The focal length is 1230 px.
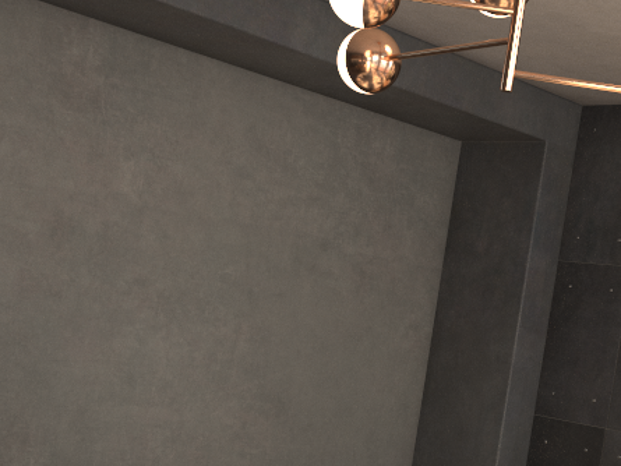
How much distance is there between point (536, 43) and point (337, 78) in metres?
1.12

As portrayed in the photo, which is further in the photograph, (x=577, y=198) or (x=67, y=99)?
(x=577, y=198)

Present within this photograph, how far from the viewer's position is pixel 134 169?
22.2ft

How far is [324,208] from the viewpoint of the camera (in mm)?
7639

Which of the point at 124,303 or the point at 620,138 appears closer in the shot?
the point at 124,303

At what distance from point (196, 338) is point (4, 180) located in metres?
1.41

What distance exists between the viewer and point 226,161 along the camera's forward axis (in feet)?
23.5

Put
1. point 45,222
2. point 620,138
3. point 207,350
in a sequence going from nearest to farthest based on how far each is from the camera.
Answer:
point 45,222
point 207,350
point 620,138

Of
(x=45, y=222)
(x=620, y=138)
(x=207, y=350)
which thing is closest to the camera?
(x=45, y=222)

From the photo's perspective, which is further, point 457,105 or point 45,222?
point 457,105

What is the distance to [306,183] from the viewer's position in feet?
24.7

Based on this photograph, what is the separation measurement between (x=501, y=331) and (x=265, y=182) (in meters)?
1.81

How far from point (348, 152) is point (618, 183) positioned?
1708 millimetres

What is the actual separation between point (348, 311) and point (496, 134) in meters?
1.47

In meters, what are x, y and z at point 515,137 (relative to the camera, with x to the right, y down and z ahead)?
(1.31, -0.61, 7.89)

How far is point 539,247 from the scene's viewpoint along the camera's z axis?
7.83 meters

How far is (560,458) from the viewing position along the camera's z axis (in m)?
7.66

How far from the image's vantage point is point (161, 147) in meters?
6.88

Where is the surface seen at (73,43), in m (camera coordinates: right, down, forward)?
(-1.18, -0.94, 6.53)

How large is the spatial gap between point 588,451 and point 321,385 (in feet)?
5.65

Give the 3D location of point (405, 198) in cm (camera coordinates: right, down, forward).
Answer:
(62, -22, 808)

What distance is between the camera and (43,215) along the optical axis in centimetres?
645

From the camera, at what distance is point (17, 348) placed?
20.9 feet
